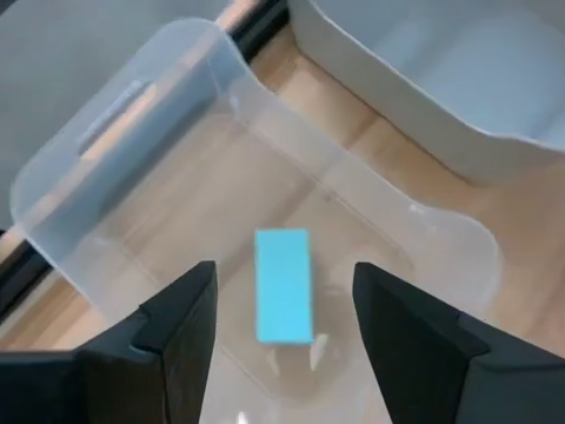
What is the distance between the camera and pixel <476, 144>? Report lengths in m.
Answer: 0.203 metres.
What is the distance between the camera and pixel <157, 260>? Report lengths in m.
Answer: 0.240 metres.
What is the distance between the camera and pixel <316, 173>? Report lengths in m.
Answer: 0.246 metres.
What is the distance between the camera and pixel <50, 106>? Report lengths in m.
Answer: 1.146 metres.
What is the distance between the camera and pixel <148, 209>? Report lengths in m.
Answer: 0.248 metres.
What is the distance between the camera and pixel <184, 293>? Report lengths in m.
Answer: 0.082 metres.
